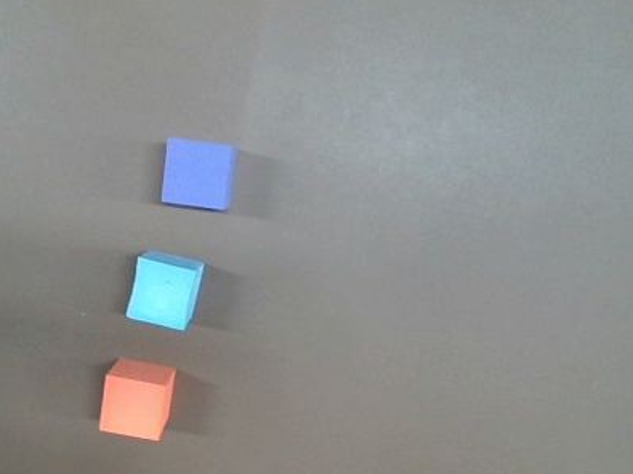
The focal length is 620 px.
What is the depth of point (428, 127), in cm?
61.1
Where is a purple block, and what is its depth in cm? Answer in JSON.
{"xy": [197, 172], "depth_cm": 57.4}
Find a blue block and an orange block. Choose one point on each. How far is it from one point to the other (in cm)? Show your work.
Blue block: at (167, 290), depth ≈ 60.0 cm
Orange block: at (138, 397), depth ≈ 62.5 cm
Gap across the image ≈ 11.3 cm
Depth gap = 62.5 - 60.0 = 2.5 cm
Distance = √(gap across the image² + depth gap²) = √(11.3² + 2.5²) = 11.6 cm
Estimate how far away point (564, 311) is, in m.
0.639
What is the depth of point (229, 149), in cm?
56.7
